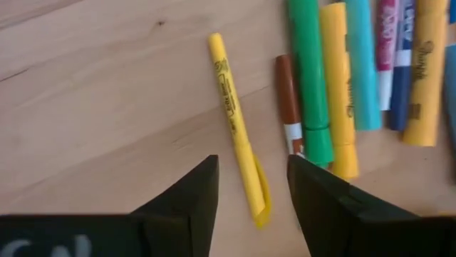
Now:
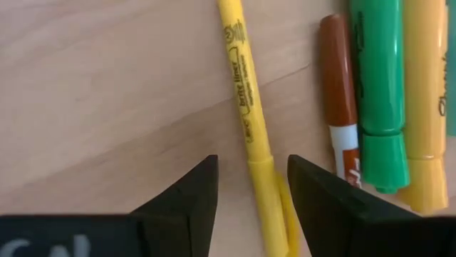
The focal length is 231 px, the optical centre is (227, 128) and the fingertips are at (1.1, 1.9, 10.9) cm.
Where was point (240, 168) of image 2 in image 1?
[229, 152]
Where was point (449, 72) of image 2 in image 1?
[353, 90]
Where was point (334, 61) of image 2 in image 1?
[284, 84]
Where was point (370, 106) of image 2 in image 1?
[307, 111]
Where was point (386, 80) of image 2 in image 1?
[315, 95]
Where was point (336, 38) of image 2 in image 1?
[284, 70]
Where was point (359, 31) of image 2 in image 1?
[298, 64]
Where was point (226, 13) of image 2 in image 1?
[216, 54]
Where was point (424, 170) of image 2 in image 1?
[343, 152]
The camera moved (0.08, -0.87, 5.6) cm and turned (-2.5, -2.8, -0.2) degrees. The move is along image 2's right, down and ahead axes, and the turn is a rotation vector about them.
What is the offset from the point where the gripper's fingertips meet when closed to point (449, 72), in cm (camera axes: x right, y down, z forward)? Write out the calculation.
Match in image 1: (353, 90)
Lens distortion: small
Without the rotation = (353, 90) rotated by (2.5, 2.8, 0.2) degrees = (369, 79)
Shift in x = 369 - 449 = -80 px
Pixels from centre = 369 - 227 = 142 px
Depth = (focal length × move right - pixels from centre × move ahead) / shift = (231 × 0.08 - 142 × 5.6) / (-80) = (18.48 - 795.2) / (-80) = -776.72 / (-80) = 9.7 cm
Right of the camera = (x - centre x) × depth / focal length = (449 - 227) × 9.7 / 231 = 9.3 cm
Down from the camera = (y - centre y) × depth / focal length = (72 - 128) × 9.7 / 231 = -2.4 cm
Offset = (right, down, depth) - fingertips = (9.3, -2.4, 9.7) - (1.1, 1.9, 10.9) = (8.2, -4.3, -1.2) cm
Between the fingers? no
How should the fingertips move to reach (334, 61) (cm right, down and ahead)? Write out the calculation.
Match in image 1: (284, 84)
Lens distortion: small
Without the rotation = (284, 84) rotated by (2.5, 2.8, 0.2) degrees = (297, 73)
Shift in x = 297 - 334 = -37 px
Pixels from centre = 297 - 227 = 70 px
Depth = (focal length × move right - pixels from centre × move ahead) / shift = (231 × 0.08 - 70 × 5.6) / (-37) = (18.48 - 392) / (-37) = -373.52 / (-37) = 10.1 cm
Right of the camera = (x - centre x) × depth / focal length = (334 - 227) × 10.1 / 231 = 4.7 cm
Down from the camera = (y - centre y) × depth / focal length = (61 - 128) × 10.1 / 231 = -2.9 cm
Offset = (right, down, depth) - fingertips = (4.7, -2.9, 10.1) - (1.1, 1.9, 10.9) = (3.6, -4.8, -0.8) cm
Between the fingers? no
